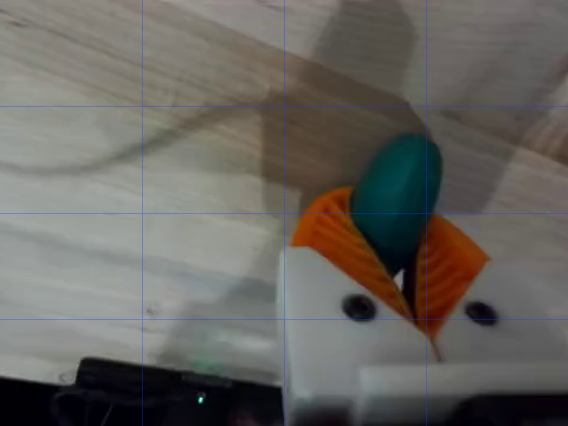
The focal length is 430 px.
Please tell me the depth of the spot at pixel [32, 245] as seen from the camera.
19.6 cm
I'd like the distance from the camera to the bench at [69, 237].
19.3 cm
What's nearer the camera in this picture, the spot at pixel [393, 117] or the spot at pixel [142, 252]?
the spot at pixel [393, 117]
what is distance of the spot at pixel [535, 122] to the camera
16.8 cm
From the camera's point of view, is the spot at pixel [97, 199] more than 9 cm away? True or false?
true
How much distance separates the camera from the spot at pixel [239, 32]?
14.4 cm
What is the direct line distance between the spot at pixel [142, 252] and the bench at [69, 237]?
3.3 cm
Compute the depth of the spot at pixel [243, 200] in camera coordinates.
18.4 cm
